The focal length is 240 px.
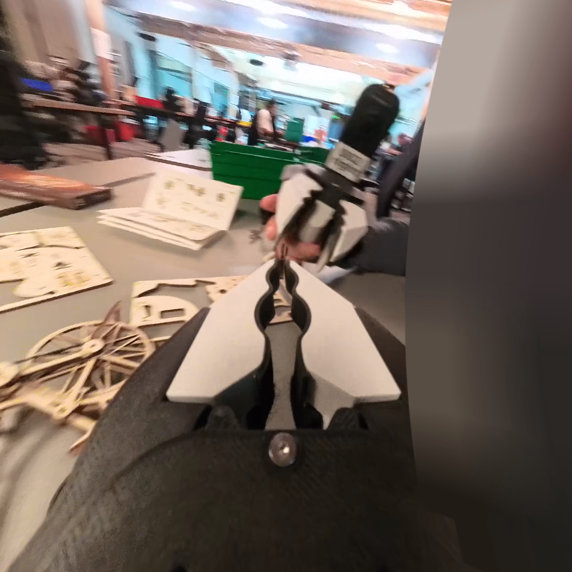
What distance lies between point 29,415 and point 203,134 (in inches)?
209.46

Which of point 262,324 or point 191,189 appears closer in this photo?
point 262,324

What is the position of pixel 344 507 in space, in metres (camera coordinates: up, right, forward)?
(-0.039, 0.010, 0.043)

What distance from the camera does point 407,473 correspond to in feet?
0.15

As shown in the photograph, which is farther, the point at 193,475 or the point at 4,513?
the point at 4,513

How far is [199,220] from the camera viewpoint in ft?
1.39

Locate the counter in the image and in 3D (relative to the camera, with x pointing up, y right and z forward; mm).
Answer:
(130, 256), at (37, -196, 302)

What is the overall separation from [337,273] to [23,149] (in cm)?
236.7

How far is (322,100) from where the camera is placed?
4978 mm

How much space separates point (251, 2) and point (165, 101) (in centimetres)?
263.8

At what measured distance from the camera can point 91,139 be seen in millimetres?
4265

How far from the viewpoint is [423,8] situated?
436.6 cm

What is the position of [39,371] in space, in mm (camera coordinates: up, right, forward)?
(-50, -145, 141)

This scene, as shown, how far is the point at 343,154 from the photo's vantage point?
254mm

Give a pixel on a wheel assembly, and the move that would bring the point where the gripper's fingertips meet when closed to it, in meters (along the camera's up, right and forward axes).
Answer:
[89,349], offset (-0.057, -0.130, 0.006)

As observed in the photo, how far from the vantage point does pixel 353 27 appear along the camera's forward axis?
4.72m

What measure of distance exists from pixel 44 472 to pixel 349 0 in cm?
681.2

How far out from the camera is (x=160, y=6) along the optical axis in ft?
15.78

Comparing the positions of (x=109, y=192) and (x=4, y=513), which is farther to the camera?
(x=109, y=192)
